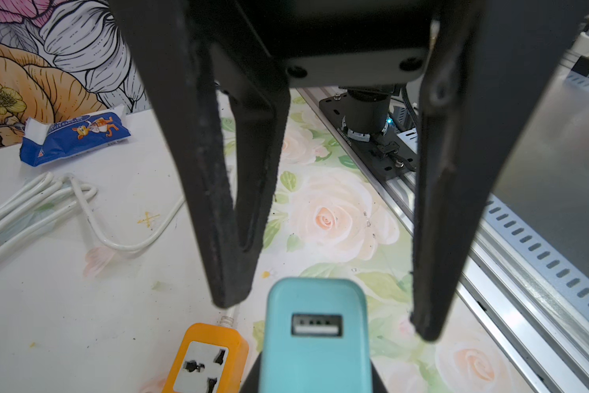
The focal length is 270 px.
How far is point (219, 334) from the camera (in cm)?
22.6
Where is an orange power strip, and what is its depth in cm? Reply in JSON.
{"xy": [202, 384], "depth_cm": 20.5}
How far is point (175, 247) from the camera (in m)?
0.314
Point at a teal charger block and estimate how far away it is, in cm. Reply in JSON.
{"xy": [315, 371], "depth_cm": 6.4}
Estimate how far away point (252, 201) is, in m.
0.095
